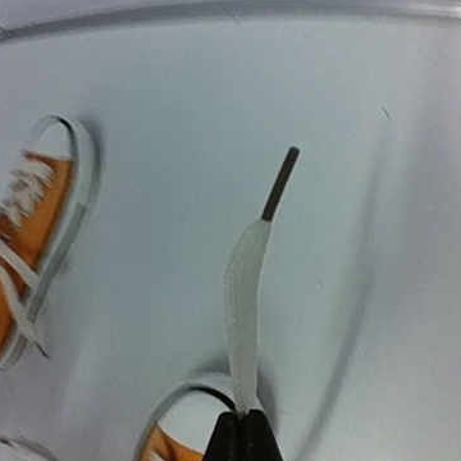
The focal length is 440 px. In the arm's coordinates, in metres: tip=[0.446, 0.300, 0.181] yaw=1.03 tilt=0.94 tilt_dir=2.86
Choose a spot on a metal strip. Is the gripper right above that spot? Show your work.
Metal strip: at (409, 9)
Spot straight below the gripper: (345, 402)
Error right in the picture ~ 0.094 m
Error up in the picture ~ 0.314 m
Picture right, in the arm's axes = (cos(yaw), sin(yaw)) = (cos(1.03), sin(1.03)) = (0.515, 0.857)
Picture up, in the arm's axes = (-sin(yaw), cos(yaw)) = (-0.857, 0.515)
Move = error right * picture right + error up * picture up = 0.094 * (0.515, 0.857) + 0.314 * (-0.857, 0.515) = (-0.221, 0.242) m
New position = tip + move = (0.446, 0.300) + (-0.221, 0.242) = (0.225, 0.542) m
Length of the move = sqrt((-0.221)**2 + 0.242**2) = 0.328 m
Lined up (within 0.02 m)? 0.328 >= 0.02, so no
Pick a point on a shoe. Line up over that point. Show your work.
Shoe: at (27, 231)
Spot straight below the gripper: (345, 402)
Error right in the picture ~ -0.254 m
Error up in the picture ~ 0.136 m
Picture right, in the arm's axes = (cos(yaw), sin(yaw)) = (cos(1.03), sin(1.03)) = (0.515, 0.857)
Picture up, in the arm's axes = (-sin(yaw), cos(yaw)) = (-0.857, 0.515)
Move = error right * picture right + error up * picture up = -0.254 * (0.515, 0.857) + 0.136 * (-0.857, 0.515) = (-0.247, -0.148) m
New position = tip + move = (0.446, 0.300) + (-0.247, -0.148) = (0.199, 0.152) m
Length of the move = sqrt((-0.247)**2 + (-0.148)**2) = 0.288 m
Already lined up (within 0.02 m)? 0.288 >= 0.02, so no
